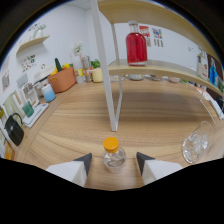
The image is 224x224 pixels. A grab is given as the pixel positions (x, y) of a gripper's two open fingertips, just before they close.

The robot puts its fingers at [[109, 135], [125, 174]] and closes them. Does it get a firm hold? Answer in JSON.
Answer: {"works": true}

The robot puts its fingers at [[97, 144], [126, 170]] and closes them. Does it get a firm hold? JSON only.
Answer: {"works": true}

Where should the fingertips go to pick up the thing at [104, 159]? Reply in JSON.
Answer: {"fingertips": [[100, 161], [128, 148]]}

